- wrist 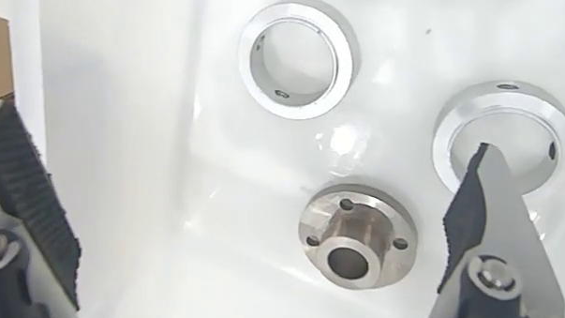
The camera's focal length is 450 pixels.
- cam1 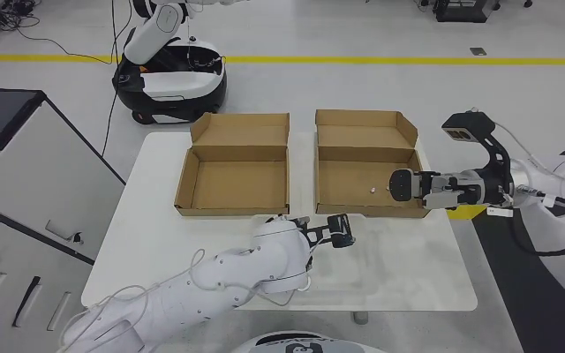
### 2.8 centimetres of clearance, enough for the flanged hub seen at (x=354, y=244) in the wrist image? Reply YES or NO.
NO

